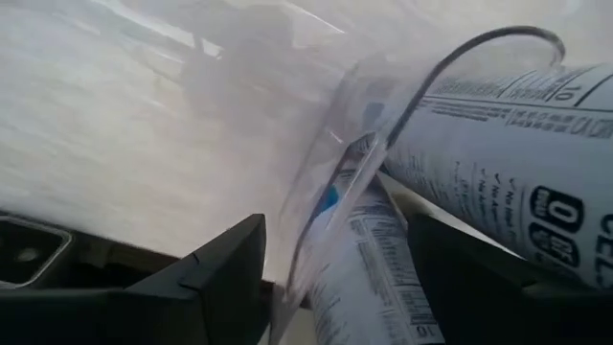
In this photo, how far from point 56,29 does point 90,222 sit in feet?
0.390

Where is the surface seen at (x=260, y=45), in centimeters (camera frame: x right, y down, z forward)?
(-3.0, -7.4, 17.8)

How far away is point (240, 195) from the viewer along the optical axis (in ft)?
0.706

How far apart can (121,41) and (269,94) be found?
8.5cm

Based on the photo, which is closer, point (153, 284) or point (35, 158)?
point (153, 284)

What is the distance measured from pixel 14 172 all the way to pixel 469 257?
0.810ft

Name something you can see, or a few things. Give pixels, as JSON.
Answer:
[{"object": "can", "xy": [369, 264]}]

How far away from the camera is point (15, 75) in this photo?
0.166 meters

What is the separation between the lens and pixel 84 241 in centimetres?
20.3

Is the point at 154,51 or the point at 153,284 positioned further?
the point at 154,51

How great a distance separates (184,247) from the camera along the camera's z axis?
0.738ft

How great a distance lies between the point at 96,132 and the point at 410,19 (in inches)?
7.90

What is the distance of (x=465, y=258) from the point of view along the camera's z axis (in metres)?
0.073

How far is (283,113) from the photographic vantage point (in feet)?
0.644

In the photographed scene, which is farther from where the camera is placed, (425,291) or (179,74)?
(179,74)

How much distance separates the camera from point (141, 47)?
0.170m

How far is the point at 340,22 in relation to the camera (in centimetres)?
17.9

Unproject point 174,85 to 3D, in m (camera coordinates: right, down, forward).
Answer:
(-0.080, -0.051, 0.180)
